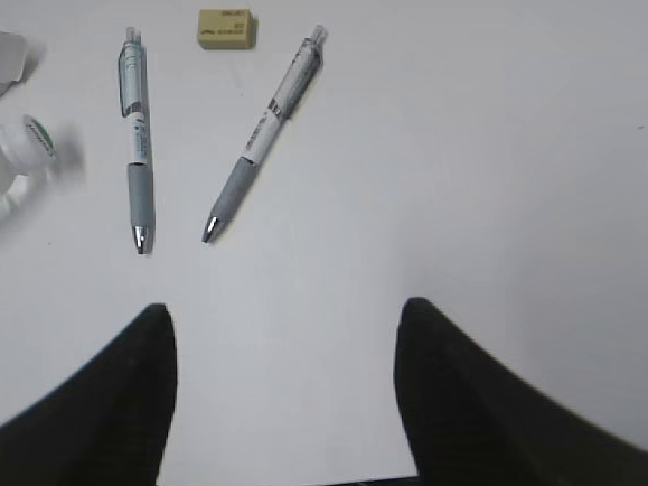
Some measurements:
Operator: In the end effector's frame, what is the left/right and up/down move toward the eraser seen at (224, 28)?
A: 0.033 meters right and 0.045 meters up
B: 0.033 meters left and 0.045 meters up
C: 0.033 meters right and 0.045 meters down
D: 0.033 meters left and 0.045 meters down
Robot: B
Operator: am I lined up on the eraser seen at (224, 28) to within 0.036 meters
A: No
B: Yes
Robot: A
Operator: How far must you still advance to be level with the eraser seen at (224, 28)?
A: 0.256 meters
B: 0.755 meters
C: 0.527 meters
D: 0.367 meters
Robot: A
